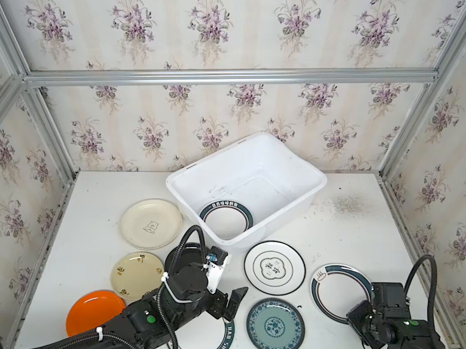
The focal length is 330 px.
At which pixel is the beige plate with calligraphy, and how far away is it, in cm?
(129, 271), 96.5 cm
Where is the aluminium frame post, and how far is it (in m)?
(72, 170), 1.240 m
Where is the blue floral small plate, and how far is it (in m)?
(275, 327), 0.865 m
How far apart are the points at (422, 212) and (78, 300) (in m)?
1.096
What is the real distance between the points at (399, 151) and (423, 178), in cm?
15.5
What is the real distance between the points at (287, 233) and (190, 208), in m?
0.337
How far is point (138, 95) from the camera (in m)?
1.087
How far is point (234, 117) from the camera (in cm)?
113.9
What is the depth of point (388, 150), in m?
1.233
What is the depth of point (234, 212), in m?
1.113
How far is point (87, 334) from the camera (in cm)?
51.0
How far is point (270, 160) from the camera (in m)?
1.147
